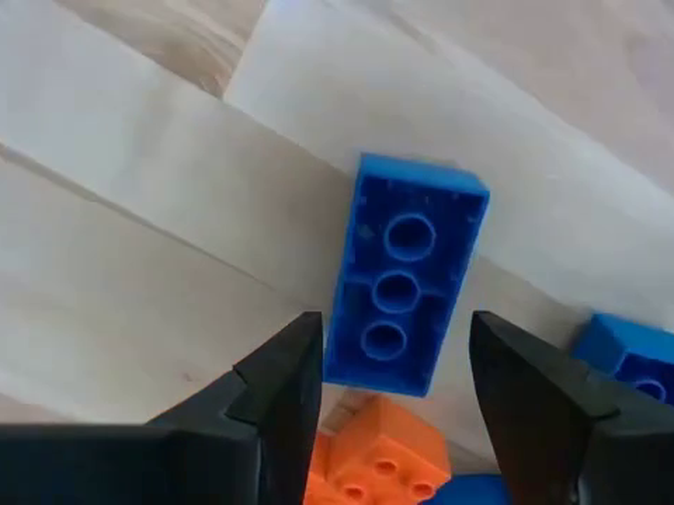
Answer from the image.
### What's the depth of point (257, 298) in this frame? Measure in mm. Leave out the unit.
149

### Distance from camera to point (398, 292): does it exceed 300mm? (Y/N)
N

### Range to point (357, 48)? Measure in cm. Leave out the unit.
11.7

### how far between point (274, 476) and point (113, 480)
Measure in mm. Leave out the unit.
35

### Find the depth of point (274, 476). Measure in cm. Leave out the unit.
6.7

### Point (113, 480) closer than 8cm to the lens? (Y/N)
Y

